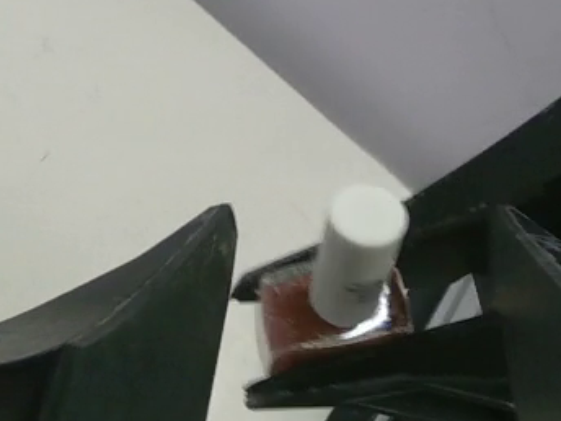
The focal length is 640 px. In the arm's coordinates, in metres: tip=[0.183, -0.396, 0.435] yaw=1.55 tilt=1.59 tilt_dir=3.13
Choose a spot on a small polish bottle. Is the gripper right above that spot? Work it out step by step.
Small polish bottle: pixel (333, 319)
Where the gripper would land: (319, 266)
Offset right in the image: about 0.000 m
Offset up in the image: about -0.019 m
Image right, in the arm's axes = (cos(yaw), sin(yaw)) = (cos(1.55), sin(1.55)) = (0.021, 1.000)
Image up, in the arm's axes = (-sin(yaw), cos(yaw)) = (-1.000, 0.021)
Move = offset right * image right + offset up * image up = 0.000 * (0.021, 1.000) + (-0.019) * (-1.000, 0.021) = (0.019, 0.000) m
Target = tip + move = (0.183, -0.396) + (0.019, 0.000) = (0.202, -0.396) m
Length of the move = sqrt(0.019^2 + 0.000^2) = 0.019 m
Lined up (within 0.02 m)? 0.019 < 0.02, so yes
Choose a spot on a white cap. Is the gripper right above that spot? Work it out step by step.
White cap: pixel (362, 247)
Where the gripper would land: (319, 266)
Offset right in the image: about -0.008 m (measured parallel to the ground, though from here the point appears right of the landing spot)
Offset up in the image: about -0.018 m (measured parallel to the ground, though from here the point appears above the landing spot)
Image right, in the arm's axes = (cos(yaw), sin(yaw)) = (cos(1.55), sin(1.55)) = (0.021, 1.000)
Image up, in the arm's axes = (-sin(yaw), cos(yaw)) = (-1.000, 0.021)
Move = offset right * image right + offset up * image up = -0.008 * (0.021, 1.000) + (-0.018) * (-1.000, 0.021) = (0.018, -0.008) m
Target = tip + move = (0.183, -0.396) + (0.018, -0.008) = (0.201, -0.404) m
Length of the move = sqrt(0.018^2 + (-0.008)^2) = 0.01970 m
Lined up (within 0.02 m)? 0.01970 < 0.02, so yes
